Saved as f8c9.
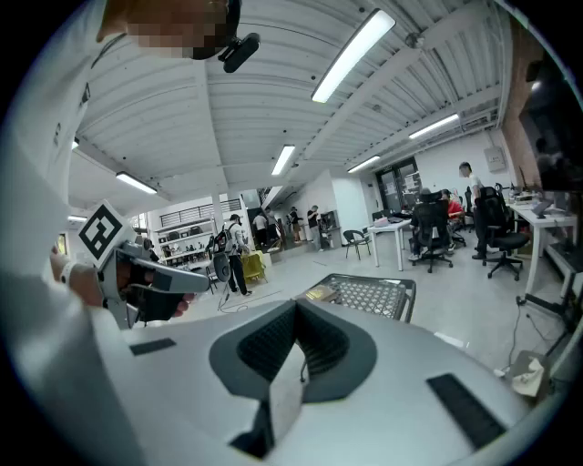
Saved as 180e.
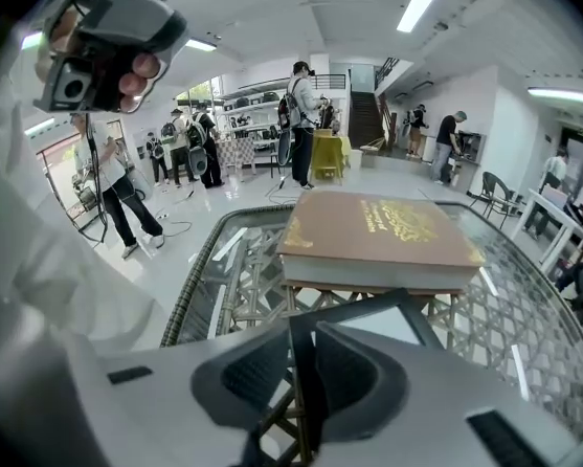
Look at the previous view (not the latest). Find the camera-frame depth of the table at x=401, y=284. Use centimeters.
about 64 cm
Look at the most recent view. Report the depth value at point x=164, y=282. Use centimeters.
about 106 cm
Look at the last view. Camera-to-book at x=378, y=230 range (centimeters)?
about 14 cm
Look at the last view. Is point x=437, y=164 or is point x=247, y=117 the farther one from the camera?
point x=247, y=117
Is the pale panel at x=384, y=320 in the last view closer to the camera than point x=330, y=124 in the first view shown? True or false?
true
